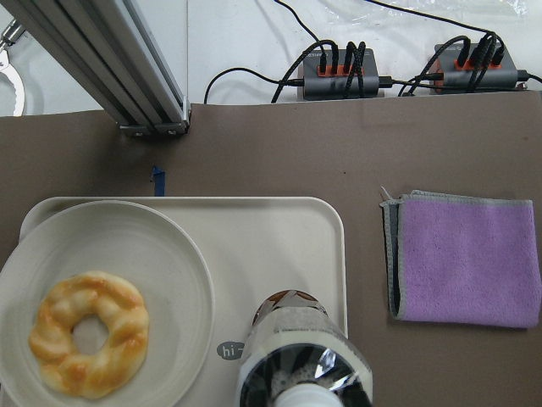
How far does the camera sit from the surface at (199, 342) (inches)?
13.7 inches.

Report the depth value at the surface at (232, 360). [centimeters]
35.6 centimeters.

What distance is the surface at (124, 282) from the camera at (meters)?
0.345 meters.

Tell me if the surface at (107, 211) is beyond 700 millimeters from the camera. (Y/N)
N.

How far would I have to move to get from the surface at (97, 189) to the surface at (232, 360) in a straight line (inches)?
8.3 inches.

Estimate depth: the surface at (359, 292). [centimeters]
36.9 centimeters.

